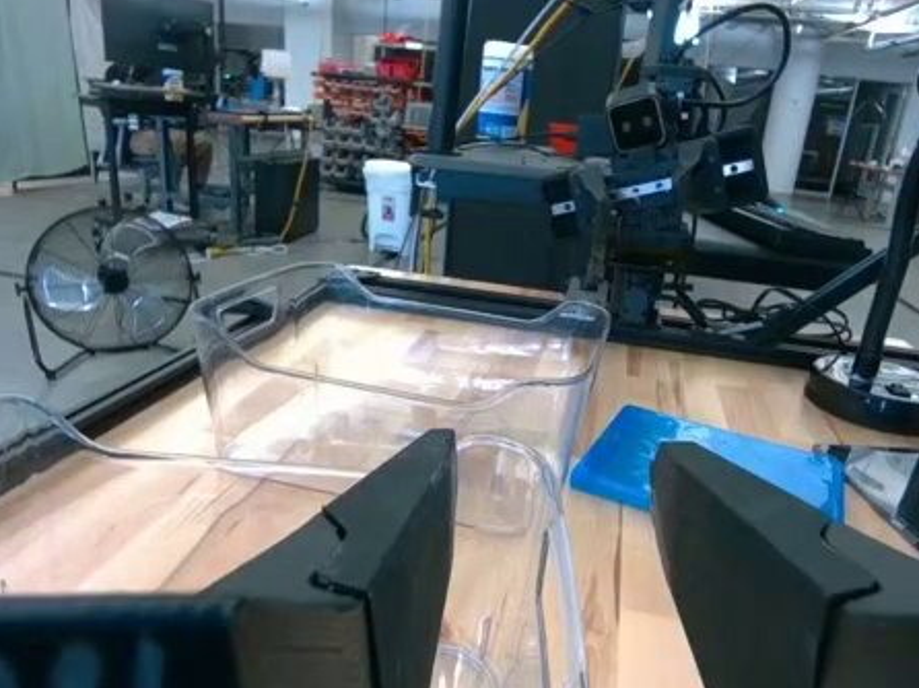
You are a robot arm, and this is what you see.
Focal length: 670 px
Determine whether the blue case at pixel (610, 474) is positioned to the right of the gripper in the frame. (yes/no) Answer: Yes
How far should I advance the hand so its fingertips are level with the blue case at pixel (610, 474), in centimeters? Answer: Around 31.2 cm forward.
